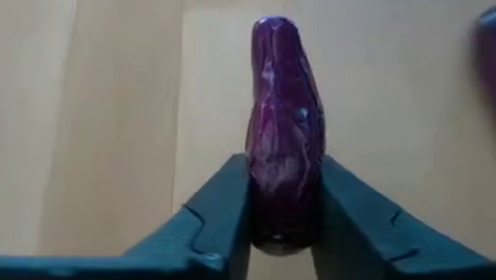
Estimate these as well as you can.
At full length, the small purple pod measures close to 5.7 cm.
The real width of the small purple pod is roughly 1.8 cm.
